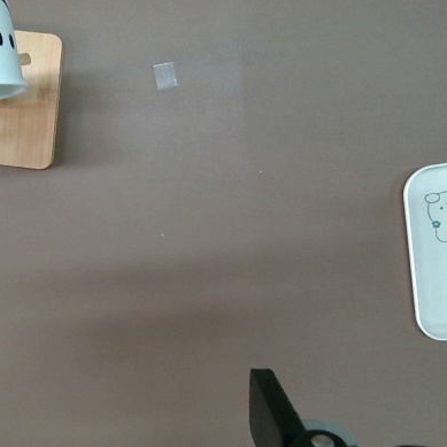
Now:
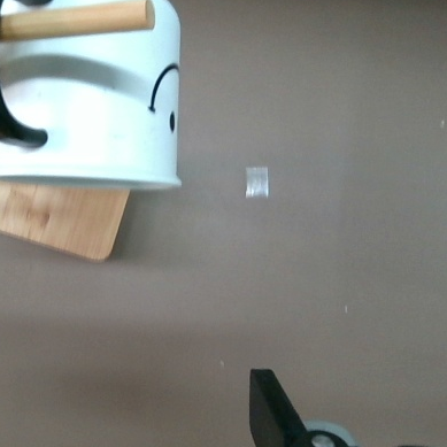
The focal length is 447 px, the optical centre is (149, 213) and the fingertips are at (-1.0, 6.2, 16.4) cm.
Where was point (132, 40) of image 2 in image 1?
out of view
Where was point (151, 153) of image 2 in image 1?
out of view
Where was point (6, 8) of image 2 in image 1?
out of view
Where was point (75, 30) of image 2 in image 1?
out of view
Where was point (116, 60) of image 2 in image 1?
out of view
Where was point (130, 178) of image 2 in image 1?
out of view
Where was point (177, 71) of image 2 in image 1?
out of view
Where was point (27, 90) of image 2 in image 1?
out of view
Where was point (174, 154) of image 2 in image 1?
[10, 62]
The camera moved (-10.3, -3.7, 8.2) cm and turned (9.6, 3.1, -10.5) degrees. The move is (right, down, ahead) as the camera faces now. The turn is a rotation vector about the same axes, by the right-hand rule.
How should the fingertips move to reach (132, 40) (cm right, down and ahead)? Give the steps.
In image 1: out of view, so can't triangulate
Estimated depth ≈ 18.4 cm
Right of the camera = (x - centre x) · depth / focal length = (132 - 149) · 18.4 / 447 = -0.7 cm
Down from the camera = (y - centre y) · depth / focal length = (40 - 213) · 18.4 / 447 = -7.1 cm
Offset = (right, down, depth) - fingertips = (-0.7, -7.1, 18.4) - (-1.0, 6.2, 16.4) = (0.3, -13.3, 2.0) cm
Between the fingers? no
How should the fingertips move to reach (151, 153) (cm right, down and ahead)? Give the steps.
In image 1: out of view, so can't triangulate
Estimated depth ≈ 19.3 cm
Right of the camera = (x - centre x) · depth / focal length = (151 - 149) · 19.3 / 447 = 0.1 cm
Down from the camera = (y - centre y) · depth / focal length = (153 - 213) · 19.3 / 447 = -2.6 cm
Offset = (right, down, depth) - fingertips = (0.1, -2.6, 19.3) - (-1.0, 6.2, 16.4) = (1.1, -8.8, 2.9) cm
Between the fingers? no
